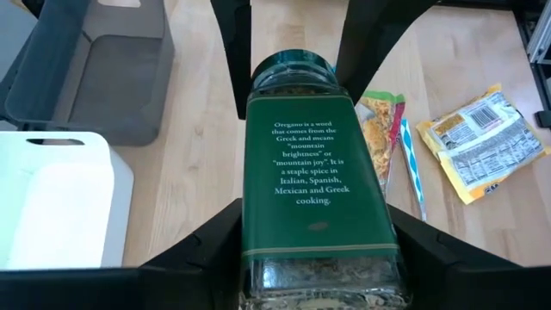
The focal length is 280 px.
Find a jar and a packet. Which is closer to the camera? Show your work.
Jar: at (322, 257), depth ≈ 7.0 cm
Packet: at (483, 142), depth ≈ 35.9 cm
Comparison: 7.0 < 35.9
Answer: jar
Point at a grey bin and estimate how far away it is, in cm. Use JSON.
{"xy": [89, 86], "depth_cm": 38.7}
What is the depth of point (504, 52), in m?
0.462
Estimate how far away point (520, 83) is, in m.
0.443
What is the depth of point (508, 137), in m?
0.358
